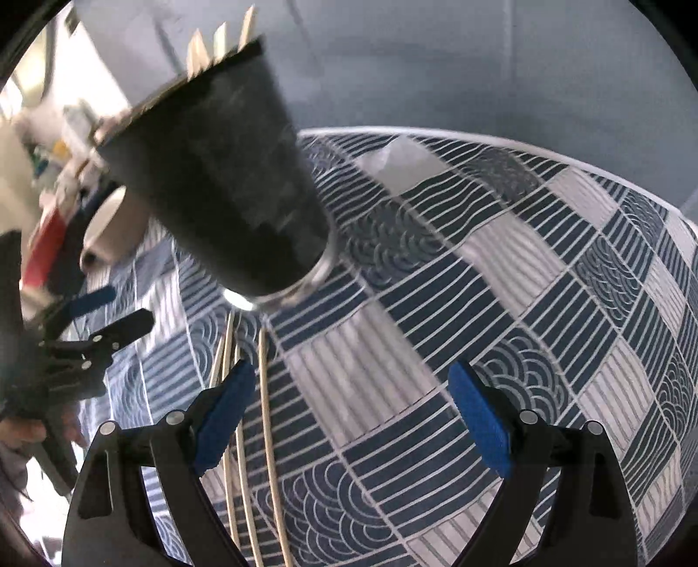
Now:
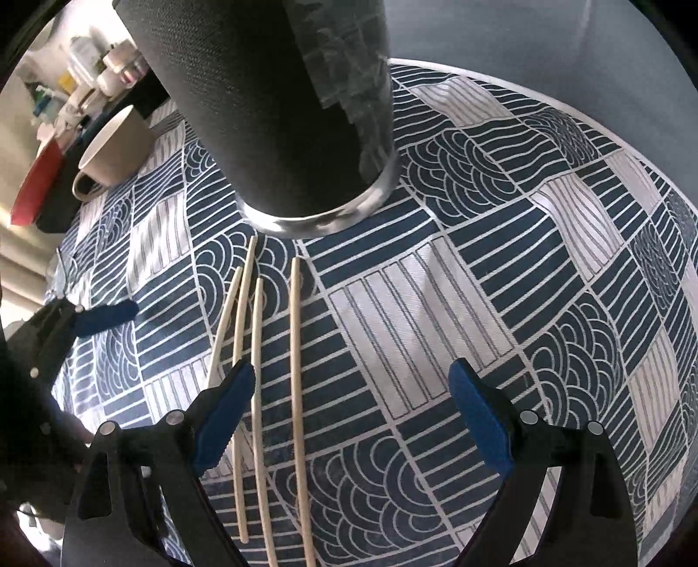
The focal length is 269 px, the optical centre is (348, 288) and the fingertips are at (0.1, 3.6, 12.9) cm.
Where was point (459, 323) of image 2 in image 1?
[388, 371]
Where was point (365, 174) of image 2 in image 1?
[303, 261]
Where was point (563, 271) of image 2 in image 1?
[488, 312]
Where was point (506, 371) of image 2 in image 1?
[430, 408]
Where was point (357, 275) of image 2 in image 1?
[306, 340]
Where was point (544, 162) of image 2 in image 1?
[474, 211]
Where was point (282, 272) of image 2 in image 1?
[253, 341]
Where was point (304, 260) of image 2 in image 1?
[268, 331]
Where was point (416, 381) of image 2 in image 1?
[354, 419]
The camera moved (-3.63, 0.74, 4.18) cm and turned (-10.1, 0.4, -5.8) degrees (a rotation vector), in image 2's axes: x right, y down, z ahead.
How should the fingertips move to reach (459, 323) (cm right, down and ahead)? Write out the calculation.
In image 1: (388, 371)
Lens distortion: too large to triangulate
Depth by eye ≈ 12.5 cm
Right of the camera ≈ 5.6 cm
Down from the camera ≈ 1.8 cm
Offset = (right, down, depth) - fingertips = (5.6, 1.8, 12.5) - (0.1, 3.6, 12.9) = (5.5, -1.8, -0.4) cm
Between the fingers? no
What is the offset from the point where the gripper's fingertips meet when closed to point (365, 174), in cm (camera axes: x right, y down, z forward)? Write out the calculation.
In image 1: (303, 261)
Lens distortion: small
With the camera's turn undone = (303, 261) rotated by (10.1, -0.4, 5.8) degrees = (305, 207)
Shift in x = 305 - 365 = -60 px
Pixels from centre = 305 - 348 = -43 px
Depth = (focal length * move right - pixels from centre * move ahead) / shift = (269 * (-3.63) - (-43) * 4.18) / (-60) = (-976.47 - (-179.74)) / (-60) = -796.73 / (-60) = 13.3 cm
Right of the camera ≈ 0.9 cm
Down from the camera ≈ -6.0 cm
Offset = (right, down, depth) - fingertips = (0.9, -6.0, 13.3) - (0.1, 3.6, 12.9) = (0.8, -9.6, 0.4) cm
Between the fingers? no
